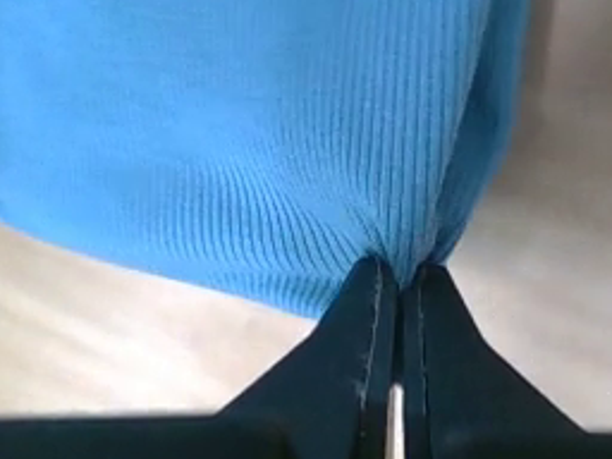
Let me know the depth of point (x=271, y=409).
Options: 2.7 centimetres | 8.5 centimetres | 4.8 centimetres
8.5 centimetres
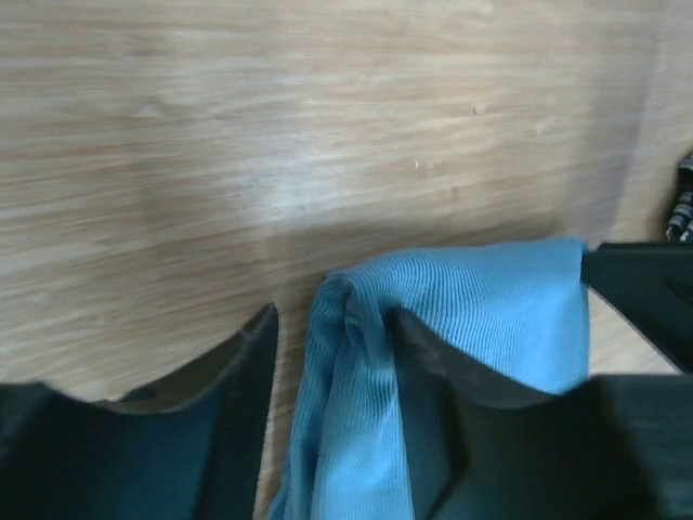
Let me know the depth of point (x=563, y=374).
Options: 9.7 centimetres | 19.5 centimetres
19.5 centimetres
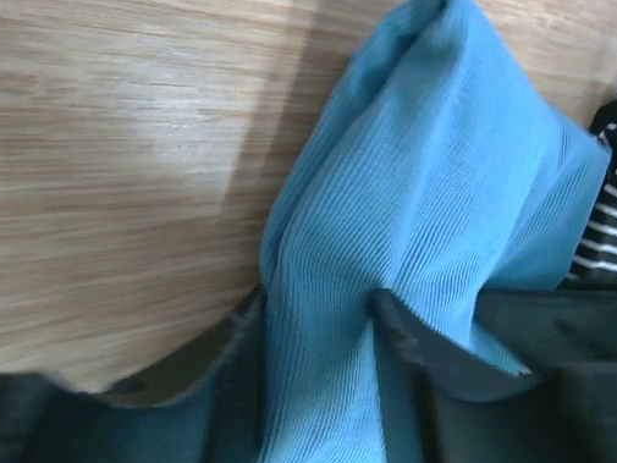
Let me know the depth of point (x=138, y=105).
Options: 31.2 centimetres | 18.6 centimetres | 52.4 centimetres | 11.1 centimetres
11.1 centimetres
